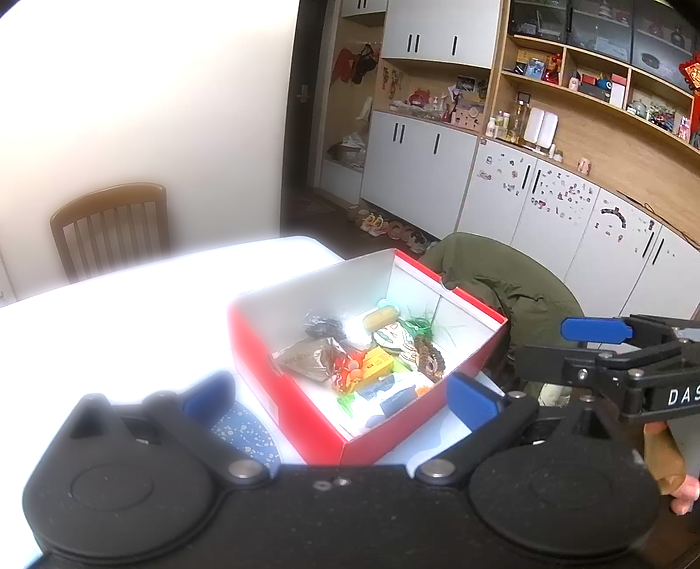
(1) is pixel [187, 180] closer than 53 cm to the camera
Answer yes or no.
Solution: no
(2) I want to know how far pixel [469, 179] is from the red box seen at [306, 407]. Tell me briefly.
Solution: Best guess: 197.0 cm.
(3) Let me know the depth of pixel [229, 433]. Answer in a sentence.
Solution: The camera is 32.3 cm from pixel [229, 433].
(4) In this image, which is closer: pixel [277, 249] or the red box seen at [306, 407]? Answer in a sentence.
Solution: The red box seen at [306, 407] is closer.
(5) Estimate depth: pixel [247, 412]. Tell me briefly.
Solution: Depth: 35.1 cm.
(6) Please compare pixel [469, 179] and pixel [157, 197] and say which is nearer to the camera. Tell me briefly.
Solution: Should be pixel [157, 197].
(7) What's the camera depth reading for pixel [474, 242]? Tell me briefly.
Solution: Looks like 80.0 cm.
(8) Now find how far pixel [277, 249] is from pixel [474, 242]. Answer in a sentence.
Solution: It's about 49.9 cm.
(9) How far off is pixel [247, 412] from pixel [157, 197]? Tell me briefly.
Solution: Roughly 91.4 cm in a straight line.
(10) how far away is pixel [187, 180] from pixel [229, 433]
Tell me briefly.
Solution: Close to 110.0 cm.
